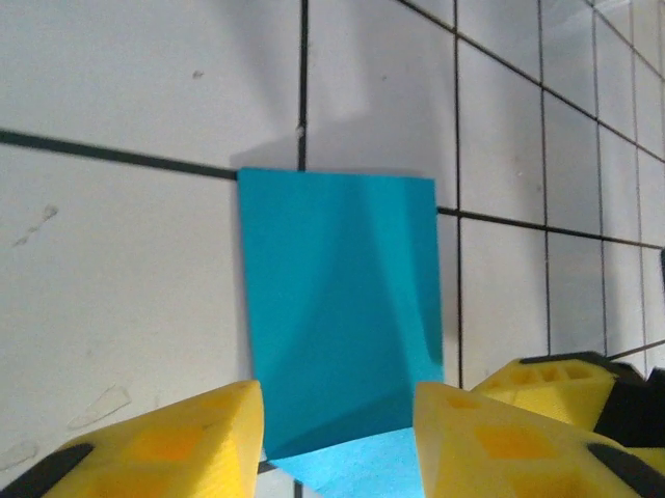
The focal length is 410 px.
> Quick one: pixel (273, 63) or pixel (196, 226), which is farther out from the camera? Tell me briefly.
Pixel (273, 63) is more distant.
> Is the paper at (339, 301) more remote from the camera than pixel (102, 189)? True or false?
True.
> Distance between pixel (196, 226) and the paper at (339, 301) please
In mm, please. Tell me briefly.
Around 62 mm, point to point.
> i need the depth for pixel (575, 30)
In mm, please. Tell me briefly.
Approximately 326 mm.
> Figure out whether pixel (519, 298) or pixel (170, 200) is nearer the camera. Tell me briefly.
Pixel (170, 200) is the nearer one.
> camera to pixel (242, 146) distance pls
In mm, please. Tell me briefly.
Estimated at 142 mm.
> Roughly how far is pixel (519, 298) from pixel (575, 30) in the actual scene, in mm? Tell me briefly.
Roughly 233 mm in a straight line.
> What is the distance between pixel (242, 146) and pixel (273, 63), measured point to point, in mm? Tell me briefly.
That's roughly 36 mm.
